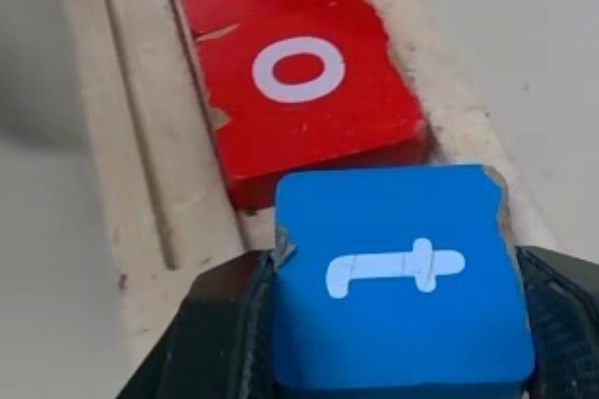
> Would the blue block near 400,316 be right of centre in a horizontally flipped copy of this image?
no
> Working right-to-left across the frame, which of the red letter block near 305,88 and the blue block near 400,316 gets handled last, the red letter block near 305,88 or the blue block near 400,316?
the red letter block
